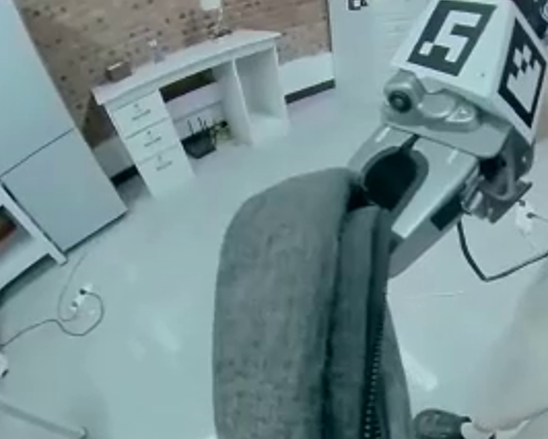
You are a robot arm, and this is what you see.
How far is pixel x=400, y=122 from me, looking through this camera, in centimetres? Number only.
21.8

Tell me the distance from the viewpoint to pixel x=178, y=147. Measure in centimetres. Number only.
213.6

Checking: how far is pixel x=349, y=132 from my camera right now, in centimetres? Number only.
235.6

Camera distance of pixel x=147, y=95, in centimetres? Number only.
185.7

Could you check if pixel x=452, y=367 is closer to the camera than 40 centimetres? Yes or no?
no

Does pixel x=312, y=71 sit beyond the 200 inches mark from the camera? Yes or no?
no

